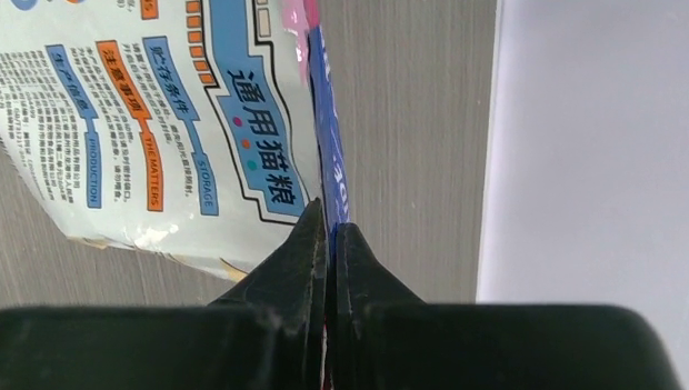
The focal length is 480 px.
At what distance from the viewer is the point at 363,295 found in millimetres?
87

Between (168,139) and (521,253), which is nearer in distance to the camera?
(168,139)

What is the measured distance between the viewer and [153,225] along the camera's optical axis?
19.3cm

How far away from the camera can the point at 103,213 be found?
204 mm

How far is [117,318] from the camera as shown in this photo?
0.034 m

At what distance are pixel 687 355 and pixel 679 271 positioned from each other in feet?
0.283

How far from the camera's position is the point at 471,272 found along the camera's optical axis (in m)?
0.658

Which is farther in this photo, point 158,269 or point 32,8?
point 158,269

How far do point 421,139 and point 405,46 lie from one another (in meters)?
0.105

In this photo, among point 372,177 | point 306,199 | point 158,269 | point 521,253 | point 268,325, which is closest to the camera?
point 268,325

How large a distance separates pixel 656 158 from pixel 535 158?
5.25 inches

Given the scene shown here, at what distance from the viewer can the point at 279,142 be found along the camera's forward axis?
15.6cm

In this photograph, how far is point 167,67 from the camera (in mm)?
161

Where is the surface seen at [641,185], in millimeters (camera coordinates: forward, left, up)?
(481, -300, 10)

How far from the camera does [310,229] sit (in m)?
0.126

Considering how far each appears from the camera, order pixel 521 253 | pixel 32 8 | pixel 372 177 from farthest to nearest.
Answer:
pixel 521 253
pixel 372 177
pixel 32 8

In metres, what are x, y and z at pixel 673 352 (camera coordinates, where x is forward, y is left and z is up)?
(0.492, -0.336, -0.160)

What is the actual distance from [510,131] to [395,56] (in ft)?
0.656

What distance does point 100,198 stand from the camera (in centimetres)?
20.3

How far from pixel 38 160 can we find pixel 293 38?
0.145m

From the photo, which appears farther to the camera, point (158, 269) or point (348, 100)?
point (348, 100)

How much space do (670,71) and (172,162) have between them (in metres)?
0.462

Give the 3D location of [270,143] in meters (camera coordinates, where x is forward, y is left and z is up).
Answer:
(0.157, 0.024, 0.017)
